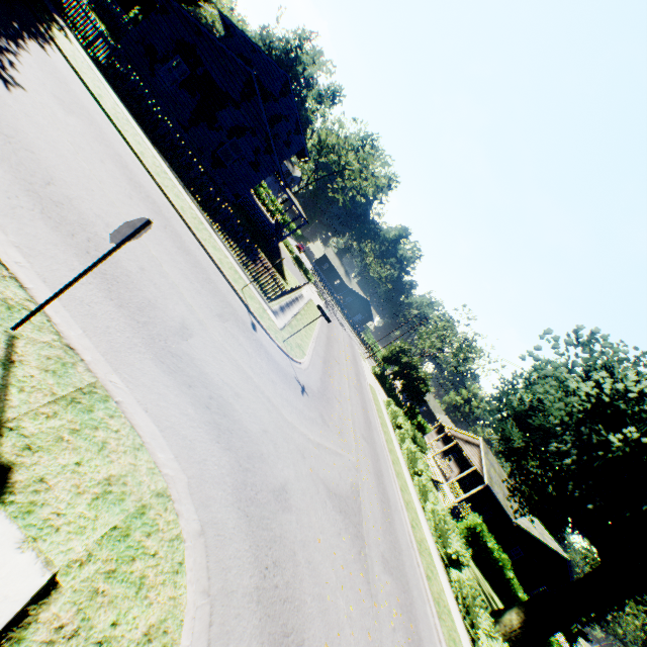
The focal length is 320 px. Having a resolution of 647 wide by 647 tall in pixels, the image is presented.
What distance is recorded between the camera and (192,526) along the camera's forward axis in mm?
4844

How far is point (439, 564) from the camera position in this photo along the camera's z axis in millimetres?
15734

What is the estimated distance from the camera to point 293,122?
29.9 m

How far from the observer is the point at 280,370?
12570 millimetres

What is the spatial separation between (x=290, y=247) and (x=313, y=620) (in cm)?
4506

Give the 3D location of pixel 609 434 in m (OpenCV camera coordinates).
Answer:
(11.77, 4.56, 13.33)

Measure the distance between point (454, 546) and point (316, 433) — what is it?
1164 centimetres

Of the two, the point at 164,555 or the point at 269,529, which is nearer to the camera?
the point at 164,555

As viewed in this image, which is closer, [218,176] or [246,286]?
[246,286]

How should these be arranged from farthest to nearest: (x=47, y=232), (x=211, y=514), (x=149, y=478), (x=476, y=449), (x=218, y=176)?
(x=476, y=449)
(x=218, y=176)
(x=47, y=232)
(x=211, y=514)
(x=149, y=478)

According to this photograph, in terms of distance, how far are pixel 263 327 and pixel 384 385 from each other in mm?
39153

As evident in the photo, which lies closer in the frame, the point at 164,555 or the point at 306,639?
the point at 164,555

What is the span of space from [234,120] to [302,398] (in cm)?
1855

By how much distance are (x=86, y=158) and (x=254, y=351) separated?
289 inches

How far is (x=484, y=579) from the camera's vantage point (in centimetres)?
2555

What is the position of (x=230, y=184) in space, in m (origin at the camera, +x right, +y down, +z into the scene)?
(-6.38, -9.59, 22.31)

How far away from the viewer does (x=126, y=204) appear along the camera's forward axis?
947cm

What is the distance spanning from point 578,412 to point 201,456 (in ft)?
56.8

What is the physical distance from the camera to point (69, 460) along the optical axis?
3.80 m

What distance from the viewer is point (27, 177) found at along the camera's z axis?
6344mm

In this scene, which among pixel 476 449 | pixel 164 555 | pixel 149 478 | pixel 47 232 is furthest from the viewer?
pixel 476 449

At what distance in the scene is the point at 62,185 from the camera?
283 inches

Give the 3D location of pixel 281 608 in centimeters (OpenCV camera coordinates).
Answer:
(-70, 476, 541)
